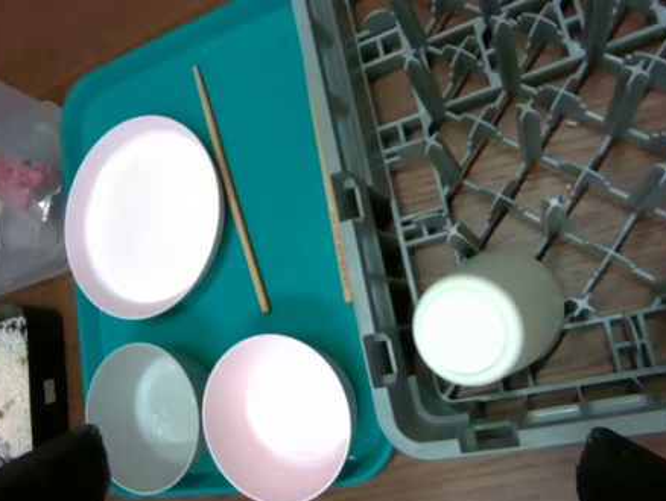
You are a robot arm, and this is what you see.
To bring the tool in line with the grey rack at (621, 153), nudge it right.
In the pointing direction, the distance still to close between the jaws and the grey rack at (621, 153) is 9.9 in.
